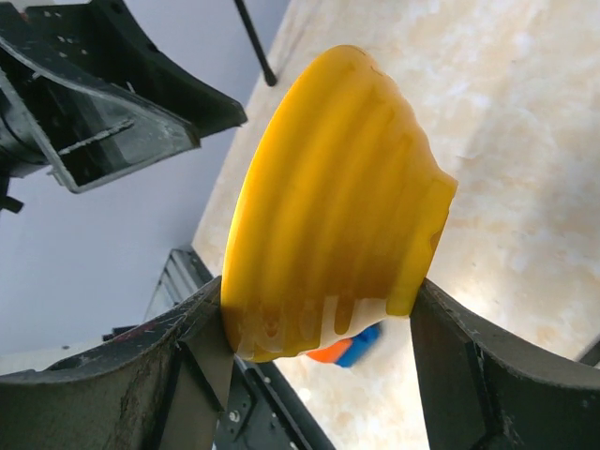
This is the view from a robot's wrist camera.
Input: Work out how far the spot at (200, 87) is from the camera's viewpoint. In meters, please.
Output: Its depth is about 0.253 m.
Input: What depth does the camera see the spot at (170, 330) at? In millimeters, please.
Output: It's roughly 93 mm from the lens.
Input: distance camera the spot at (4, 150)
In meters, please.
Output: The camera is 0.288 m from the spot at (4, 150).
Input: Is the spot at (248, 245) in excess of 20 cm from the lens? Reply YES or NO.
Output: NO
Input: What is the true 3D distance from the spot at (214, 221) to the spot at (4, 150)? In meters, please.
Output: roughly 0.432 m
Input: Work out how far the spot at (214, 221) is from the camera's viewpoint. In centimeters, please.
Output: It's roughly 71.5 cm from the lens.
